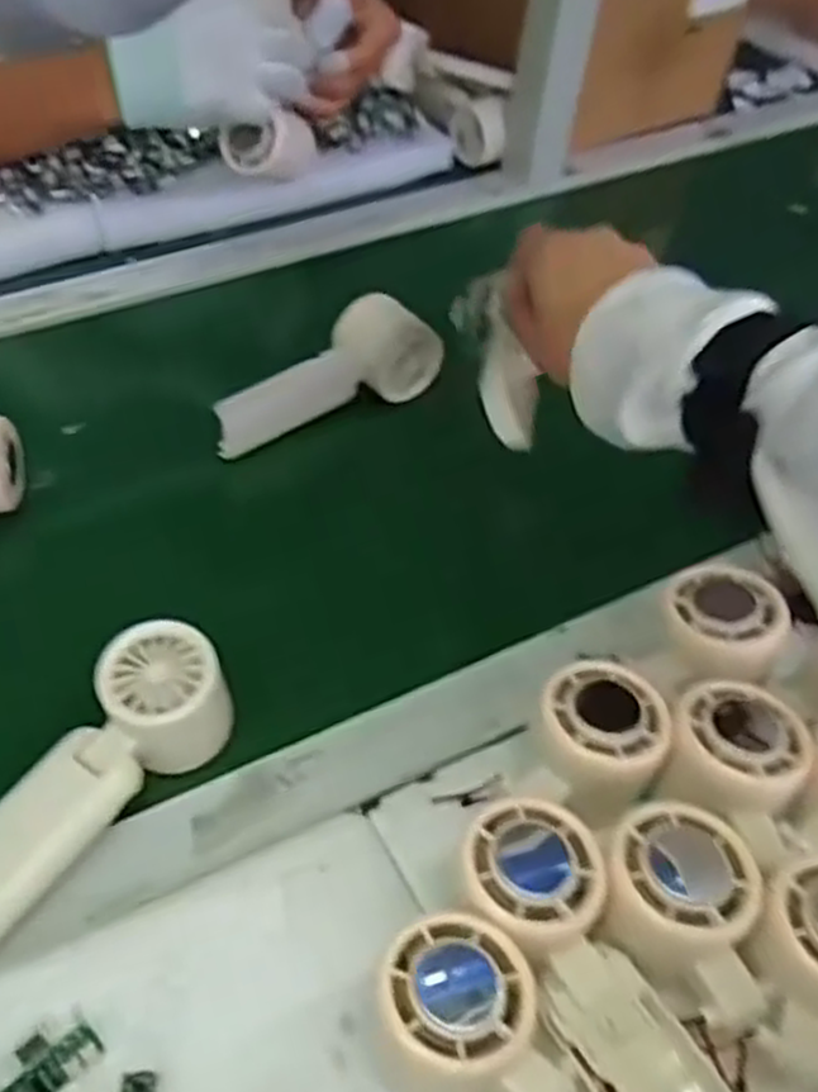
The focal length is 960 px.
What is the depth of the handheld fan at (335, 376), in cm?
63.1
